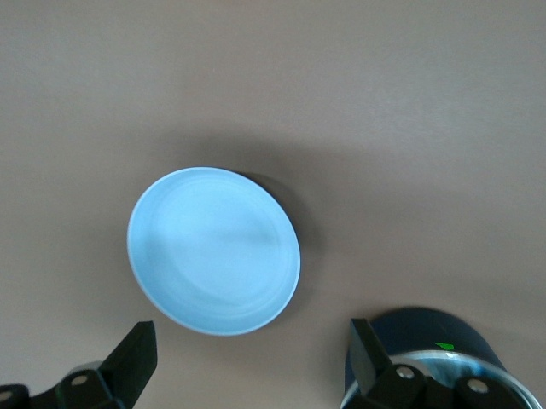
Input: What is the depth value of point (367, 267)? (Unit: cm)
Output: 35.3 centimetres
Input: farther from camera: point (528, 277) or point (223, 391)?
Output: Point (223, 391)
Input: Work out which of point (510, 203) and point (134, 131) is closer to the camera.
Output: Point (510, 203)
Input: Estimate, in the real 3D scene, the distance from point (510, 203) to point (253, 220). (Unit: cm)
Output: 25.4 centimetres
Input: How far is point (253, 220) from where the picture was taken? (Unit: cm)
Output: 36.5 centimetres
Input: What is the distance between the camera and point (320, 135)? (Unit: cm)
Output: 33.5 centimetres
